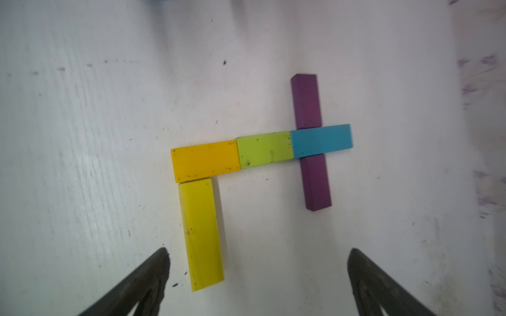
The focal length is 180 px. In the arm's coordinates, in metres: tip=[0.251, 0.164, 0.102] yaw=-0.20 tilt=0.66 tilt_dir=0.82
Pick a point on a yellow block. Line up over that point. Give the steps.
Yellow block: pixel (201, 232)
Going straight down, the gripper lands at: (219, 216)
Offset right in the picture ≈ -0.019 m
Offset up in the picture ≈ -0.010 m
Picture right, in the arm's axes = (cos(yaw), sin(yaw)) = (cos(-0.20), sin(-0.20)) = (0.980, -0.199)
Picture up, in the arm's axes = (-sin(yaw), cos(yaw)) = (0.199, 0.980)
Move = offset right * picture right + offset up * picture up = -0.019 * (0.980, -0.199) + (-0.010) * (0.199, 0.980) = (-0.021, -0.006) m
New position = tip + move = (0.251, 0.164) + (-0.021, -0.006) = (0.230, 0.158) m
Length of the move = sqrt((-0.021)^2 + (-0.006)^2) = 0.022 m
Lined up to begin with (within 0.02 m)? 0.022 >= 0.02, so no
